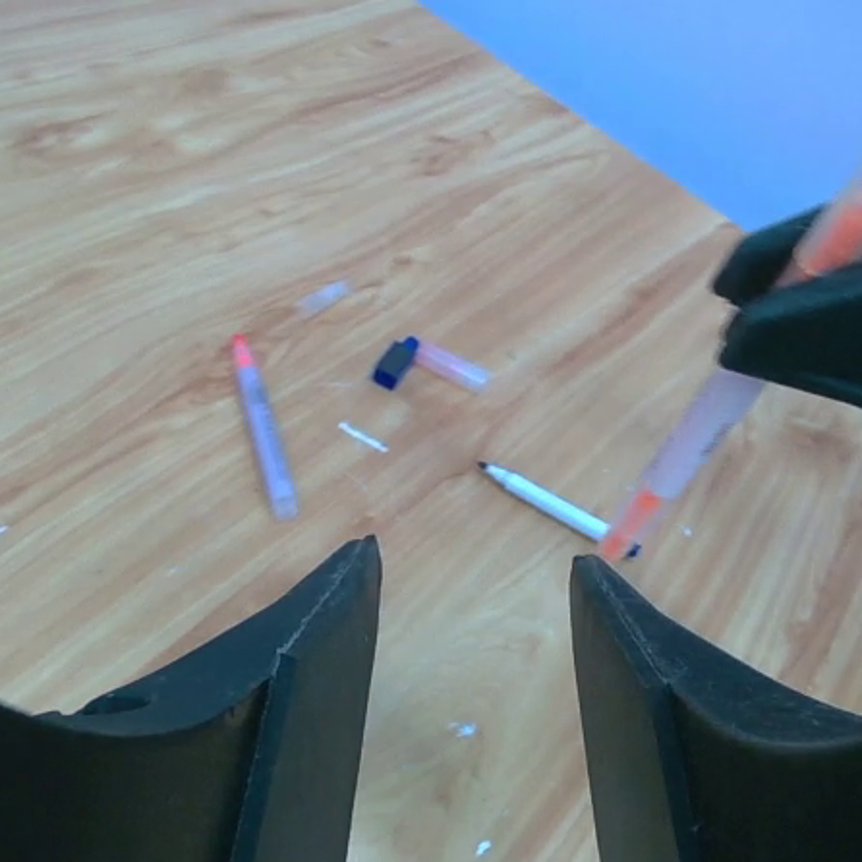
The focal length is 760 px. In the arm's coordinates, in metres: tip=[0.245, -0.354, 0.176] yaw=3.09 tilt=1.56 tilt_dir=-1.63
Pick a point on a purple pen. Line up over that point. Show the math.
Purple pen: at (263, 433)
Spot straight below the gripper: (351, 793)
Error right in the image ≈ -0.059 m
Error up in the image ≈ 0.143 m
Image right, in the arm's axes = (cos(yaw), sin(yaw)) = (cos(3.09), sin(3.09)) = (-0.999, 0.052)
Image up, in the arm's axes = (-sin(yaw), cos(yaw)) = (-0.052, -0.999)
Move = error right × image right + error up × image up = -0.059 × (-0.999, 0.052) + 0.143 × (-0.052, -0.999) = (0.052, -0.146) m
Target = tip + move = (0.245, -0.354) + (0.052, -0.146) = (0.297, -0.500) m
Length of the move = √(0.052² + (-0.146)²) = 0.155 m
Already lined up (within 0.02 m)? 0.155 ≥ 0.02, so no
